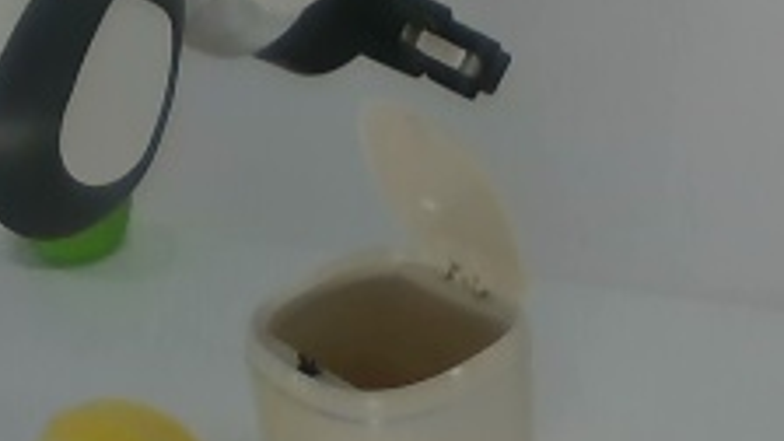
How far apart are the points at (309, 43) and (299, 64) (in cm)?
1.8
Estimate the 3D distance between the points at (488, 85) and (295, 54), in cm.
14.4
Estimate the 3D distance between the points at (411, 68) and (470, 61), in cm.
4.6
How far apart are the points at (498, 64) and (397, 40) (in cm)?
10.6
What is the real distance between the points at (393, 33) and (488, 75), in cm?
10.6
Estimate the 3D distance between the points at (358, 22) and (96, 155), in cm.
16.6
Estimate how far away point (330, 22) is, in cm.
86.5
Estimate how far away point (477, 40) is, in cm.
89.8
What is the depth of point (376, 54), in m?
0.918
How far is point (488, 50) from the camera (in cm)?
89.6
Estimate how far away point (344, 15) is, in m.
0.867
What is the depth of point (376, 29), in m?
0.882
